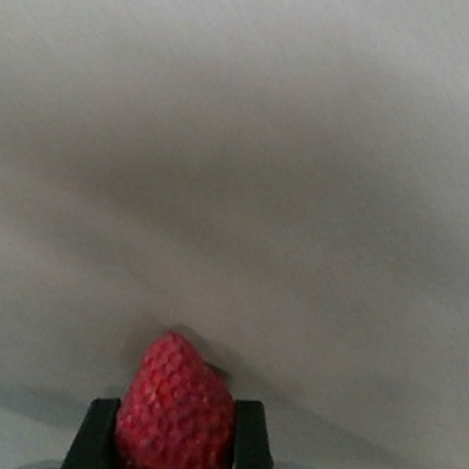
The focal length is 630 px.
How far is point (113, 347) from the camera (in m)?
0.156
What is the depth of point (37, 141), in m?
0.140
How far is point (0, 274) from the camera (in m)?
0.150
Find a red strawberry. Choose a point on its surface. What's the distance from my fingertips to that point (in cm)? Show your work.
Where the fingertips would meet: pixel (175, 438), depth: about 16.4 cm
Red strawberry: pixel (174, 418), depth: about 14.0 cm
Ahead = object depth - fingertip depth = 14.0 - 16.4 = -2.4 cm
Right of the fingertips: about 0.1 cm
Down from the fingertips: about -1.4 cm
Total distance = sqrt(ahead^2 + right^2 + down^2) = sqrt((-2.4)^2 + 0.1^2 + (-1.4)^2) = 2.8 cm
